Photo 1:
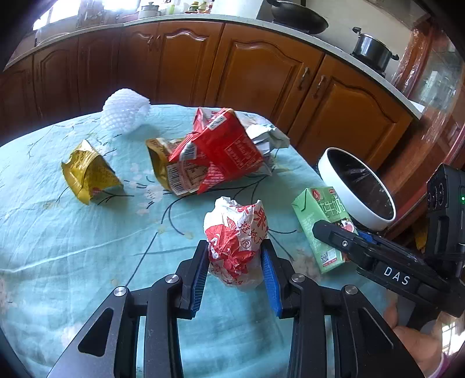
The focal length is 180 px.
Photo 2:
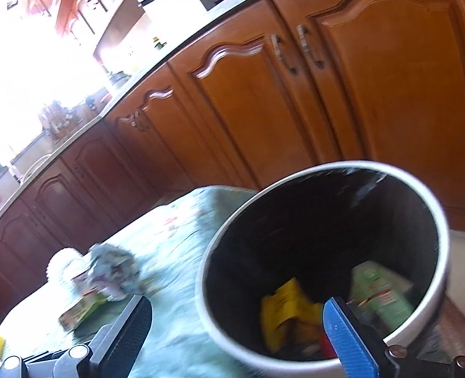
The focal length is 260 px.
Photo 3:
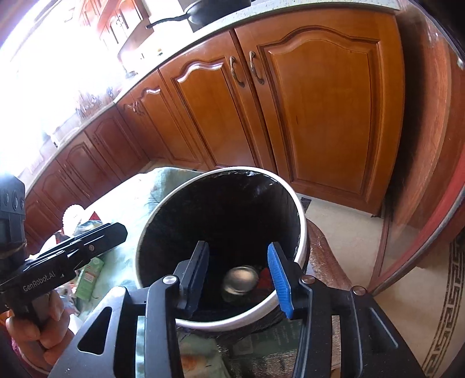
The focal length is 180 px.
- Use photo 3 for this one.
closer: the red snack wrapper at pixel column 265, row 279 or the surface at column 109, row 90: The red snack wrapper at pixel column 265, row 279
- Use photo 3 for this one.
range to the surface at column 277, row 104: 495 millimetres
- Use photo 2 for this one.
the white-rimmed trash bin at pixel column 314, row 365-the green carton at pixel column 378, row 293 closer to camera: The white-rimmed trash bin
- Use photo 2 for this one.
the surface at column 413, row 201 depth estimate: 174 millimetres
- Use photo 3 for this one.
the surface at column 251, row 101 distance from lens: 534 millimetres
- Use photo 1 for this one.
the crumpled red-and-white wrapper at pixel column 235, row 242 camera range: 100 millimetres
